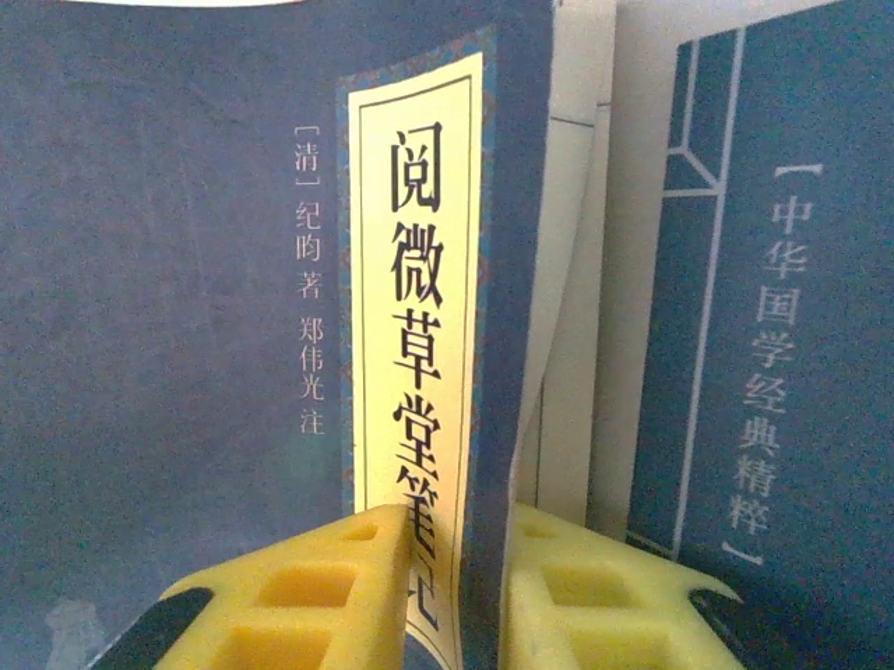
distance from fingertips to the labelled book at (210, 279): 7 cm.
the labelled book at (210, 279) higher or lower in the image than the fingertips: Higher.
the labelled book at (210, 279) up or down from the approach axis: Up.
